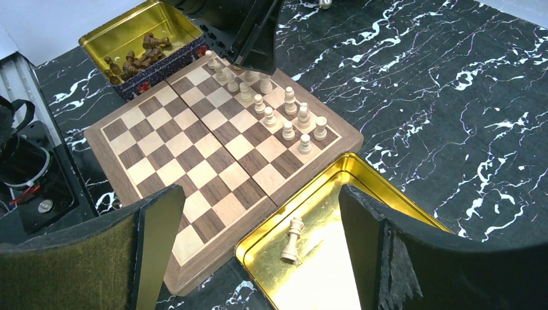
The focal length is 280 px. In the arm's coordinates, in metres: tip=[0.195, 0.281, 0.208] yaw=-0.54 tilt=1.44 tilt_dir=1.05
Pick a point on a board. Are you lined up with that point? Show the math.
Board: pixel (187, 137)
Going straight down, the gripper lands at: (289, 264)
Offset right in the picture: about -0.131 m
Offset up in the picture: about 0.165 m
Picture right, in the arm's axes = (cos(yaw), sin(yaw)) = (cos(-0.54), sin(-0.54)) = (0.858, -0.514)
Picture up, in the arm's axes = (-sin(yaw), cos(yaw)) = (0.514, 0.858)
Move = offset right * picture right + offset up * picture up = -0.131 * (0.858, -0.514) + 0.165 * (0.514, 0.858) = (-0.028, 0.209) m
Target = tip + move = (0.195, 0.281) + (-0.028, 0.209) = (0.167, 0.490) m
Distance to move = sqrt((-0.028)^2 + 0.209^2) = 0.211 m
Lined up (within 0.02 m)? 0.211 >= 0.02, so no
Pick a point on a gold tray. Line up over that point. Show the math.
Gold tray: pixel (295, 285)
Going straight down, the gripper lands at: (289, 264)
Offset right in the picture: about 0.005 m
Offset up in the picture: about -0.022 m
Picture right, in the arm's axes = (cos(yaw), sin(yaw)) = (cos(-0.54), sin(-0.54)) = (0.858, -0.514)
Picture up, in the arm's axes = (-sin(yaw), cos(yaw)) = (0.514, 0.858)
Move = offset right * picture right + offset up * picture up = 0.005 * (0.858, -0.514) + (-0.022) * (0.514, 0.858) = (-0.007, -0.021) m
Target = tip + move = (0.195, 0.281) + (-0.007, -0.021) = (0.188, 0.260) m
Distance to move = sqrt((-0.007)^2 + (-0.021)^2) = 0.022 m
Lined up before moving (within 0.02 m)? 0.022 >= 0.02, so no
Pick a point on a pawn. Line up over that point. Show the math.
Pawn: pixel (259, 103)
Going straight down, the gripper lands at: (289, 264)
Offset right in the picture: about -0.029 m
Offset up in the picture: about 0.202 m
Picture right, in the arm's axes = (cos(yaw), sin(yaw)) = (cos(-0.54), sin(-0.54)) = (0.858, -0.514)
Picture up, in the arm's axes = (-sin(yaw), cos(yaw)) = (0.514, 0.858)
Move = offset right * picture right + offset up * picture up = -0.029 * (0.858, -0.514) + 0.202 * (0.514, 0.858) = (0.079, 0.188) m
Target = tip + move = (0.195, 0.281) + (0.079, 0.188) = (0.274, 0.469) m
Distance to move = sqrt(0.079^2 + 0.188^2) = 0.204 m
Lined up before moving (within 0.02 m)? 0.204 >= 0.02, so no
